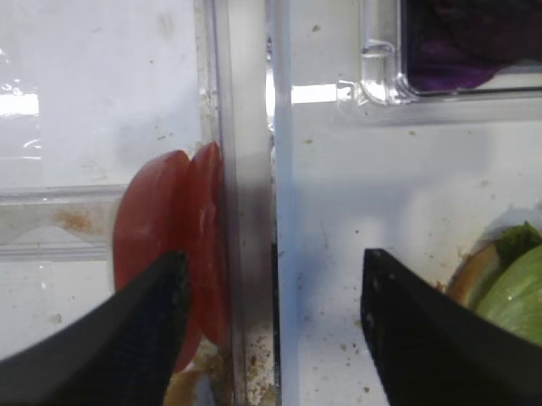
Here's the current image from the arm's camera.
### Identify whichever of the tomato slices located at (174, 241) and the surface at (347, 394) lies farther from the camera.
the surface at (347, 394)

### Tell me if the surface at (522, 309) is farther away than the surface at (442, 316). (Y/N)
Y

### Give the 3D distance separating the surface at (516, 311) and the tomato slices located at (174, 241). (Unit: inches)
5.5 inches

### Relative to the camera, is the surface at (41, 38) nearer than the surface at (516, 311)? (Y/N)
N

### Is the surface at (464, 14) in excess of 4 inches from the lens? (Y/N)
Y

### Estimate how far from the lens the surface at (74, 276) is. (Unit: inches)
8.3 inches

